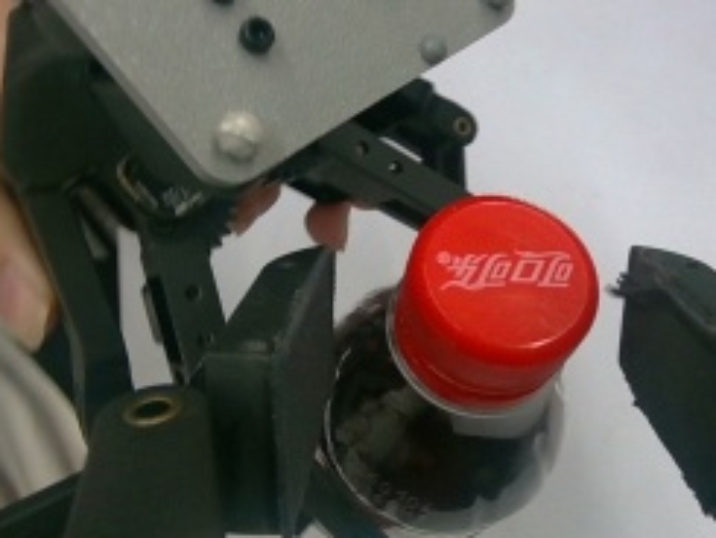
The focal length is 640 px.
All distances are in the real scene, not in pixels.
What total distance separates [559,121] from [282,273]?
1.117 ft

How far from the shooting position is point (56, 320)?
0.135m

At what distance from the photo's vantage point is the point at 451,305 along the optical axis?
0.323ft

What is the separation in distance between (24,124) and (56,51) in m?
0.014

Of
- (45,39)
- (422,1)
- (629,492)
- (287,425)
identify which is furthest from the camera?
(629,492)

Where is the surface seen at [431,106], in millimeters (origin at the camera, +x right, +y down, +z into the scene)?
(19, -42, 163)

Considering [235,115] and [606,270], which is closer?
[235,115]

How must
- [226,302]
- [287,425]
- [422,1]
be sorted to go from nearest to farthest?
[287,425], [422,1], [226,302]

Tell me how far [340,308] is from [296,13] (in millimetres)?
251

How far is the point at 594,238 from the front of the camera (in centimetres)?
35.0

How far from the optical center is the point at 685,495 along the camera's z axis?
287 millimetres

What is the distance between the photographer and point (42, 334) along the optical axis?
0.135 metres

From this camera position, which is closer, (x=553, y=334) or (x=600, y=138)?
(x=553, y=334)

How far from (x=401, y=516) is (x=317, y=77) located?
9.3 centimetres

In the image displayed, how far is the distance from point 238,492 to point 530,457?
0.077 m

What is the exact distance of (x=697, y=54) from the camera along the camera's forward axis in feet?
1.357

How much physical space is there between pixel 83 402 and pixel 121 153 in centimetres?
4.8

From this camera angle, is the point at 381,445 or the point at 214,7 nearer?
the point at 214,7

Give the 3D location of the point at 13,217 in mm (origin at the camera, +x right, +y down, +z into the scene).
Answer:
(-69, -10, 135)

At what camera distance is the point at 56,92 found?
0.389 ft

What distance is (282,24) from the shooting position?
0.085 metres

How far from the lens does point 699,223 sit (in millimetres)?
354

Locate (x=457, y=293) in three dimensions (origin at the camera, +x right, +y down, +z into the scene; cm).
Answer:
(1.6, 0.4, 10.0)
